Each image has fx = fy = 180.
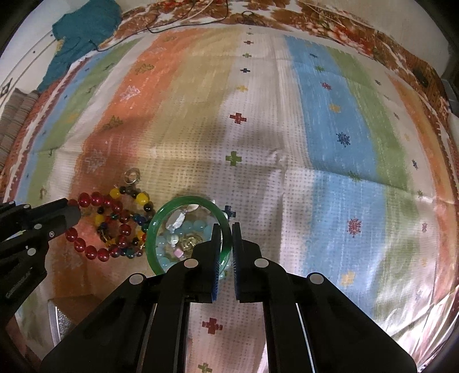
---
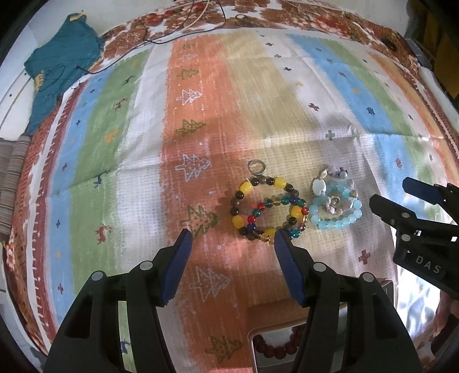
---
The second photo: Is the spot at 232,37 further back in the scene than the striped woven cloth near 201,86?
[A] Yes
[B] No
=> [A]
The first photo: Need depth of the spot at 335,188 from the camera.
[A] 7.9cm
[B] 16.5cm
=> [B]
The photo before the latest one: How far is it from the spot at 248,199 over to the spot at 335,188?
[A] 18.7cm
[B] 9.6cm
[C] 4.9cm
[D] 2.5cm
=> [B]
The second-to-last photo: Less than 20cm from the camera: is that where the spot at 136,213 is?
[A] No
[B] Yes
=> [B]
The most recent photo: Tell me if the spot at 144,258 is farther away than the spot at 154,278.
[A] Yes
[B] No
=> [A]
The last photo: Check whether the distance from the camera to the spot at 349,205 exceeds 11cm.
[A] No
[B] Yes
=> [B]
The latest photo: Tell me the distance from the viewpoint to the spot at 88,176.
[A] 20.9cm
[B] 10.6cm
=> [A]
